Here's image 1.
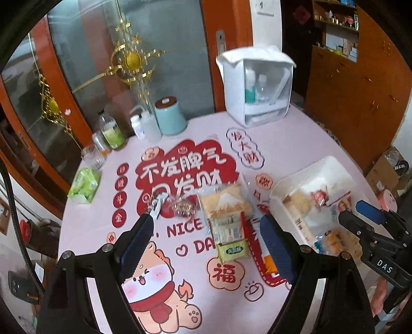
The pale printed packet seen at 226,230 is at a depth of 33.3 cm.
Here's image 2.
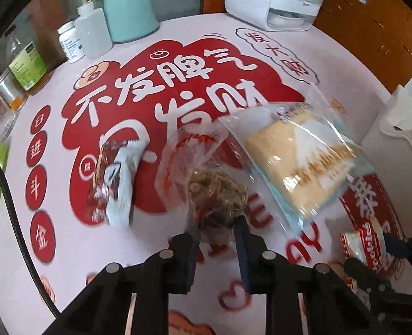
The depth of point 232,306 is 11.5 cm.
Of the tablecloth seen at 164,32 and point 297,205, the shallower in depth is point 297,205.
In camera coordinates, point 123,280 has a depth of 6.2 cm.
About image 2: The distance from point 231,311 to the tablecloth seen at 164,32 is 46.7 cm.
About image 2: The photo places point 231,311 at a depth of 11.3 cm.
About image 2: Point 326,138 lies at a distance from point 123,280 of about 19.9 cm.
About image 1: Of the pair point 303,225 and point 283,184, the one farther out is point 283,184.
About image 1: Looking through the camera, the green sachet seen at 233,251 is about 31.1 cm away.
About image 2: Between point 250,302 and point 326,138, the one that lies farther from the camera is point 326,138.
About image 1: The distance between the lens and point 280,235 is 8.4 cm.
